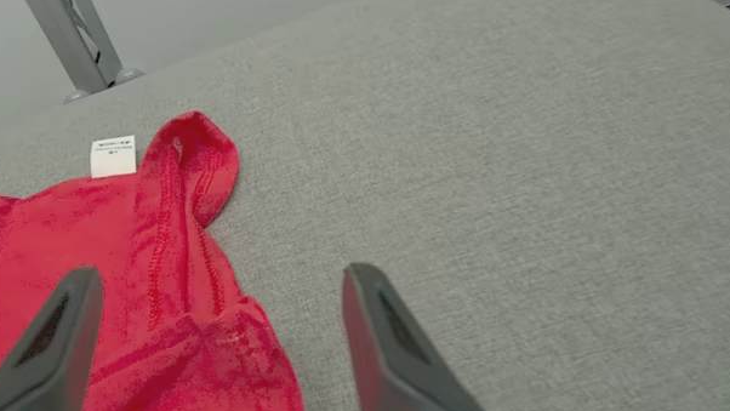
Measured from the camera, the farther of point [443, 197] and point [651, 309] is point [443, 197].
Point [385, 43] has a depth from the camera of 38.5 cm.
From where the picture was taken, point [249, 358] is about 21.2 cm away.
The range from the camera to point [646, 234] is 25.1 cm.
